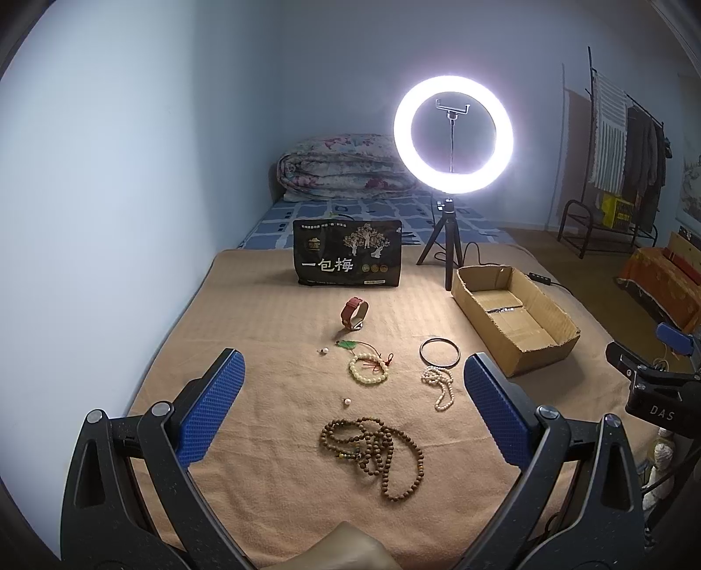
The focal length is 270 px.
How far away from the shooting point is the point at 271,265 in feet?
2.254

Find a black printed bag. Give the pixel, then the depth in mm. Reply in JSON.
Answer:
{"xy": [347, 260], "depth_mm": 591}

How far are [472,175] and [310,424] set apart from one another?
0.561 metres

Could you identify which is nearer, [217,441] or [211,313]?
[217,441]

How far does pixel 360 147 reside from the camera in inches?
46.71

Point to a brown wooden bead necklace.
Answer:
(377, 452)

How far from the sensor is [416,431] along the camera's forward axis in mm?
304

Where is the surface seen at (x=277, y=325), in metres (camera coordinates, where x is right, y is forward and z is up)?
(-0.141, 0.492, -0.092)

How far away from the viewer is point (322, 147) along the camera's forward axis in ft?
3.865

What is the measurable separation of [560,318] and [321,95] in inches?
66.45

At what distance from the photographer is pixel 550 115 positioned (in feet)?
4.666

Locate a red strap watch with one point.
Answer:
[354, 312]

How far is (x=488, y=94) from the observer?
409mm

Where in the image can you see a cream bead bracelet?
(368, 373)

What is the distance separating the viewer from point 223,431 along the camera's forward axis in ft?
0.961

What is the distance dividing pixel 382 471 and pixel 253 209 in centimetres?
100.8

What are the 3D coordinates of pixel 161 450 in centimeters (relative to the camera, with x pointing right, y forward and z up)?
(-5.1, 4.7, -4.6)

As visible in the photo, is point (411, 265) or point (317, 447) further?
point (411, 265)

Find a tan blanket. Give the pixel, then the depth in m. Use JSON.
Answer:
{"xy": [272, 333], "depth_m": 0.468}

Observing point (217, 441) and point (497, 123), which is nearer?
point (217, 441)

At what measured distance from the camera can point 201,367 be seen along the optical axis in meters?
0.385

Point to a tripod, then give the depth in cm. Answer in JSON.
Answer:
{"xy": [452, 136], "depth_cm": 48.8}

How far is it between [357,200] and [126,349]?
3.866 ft
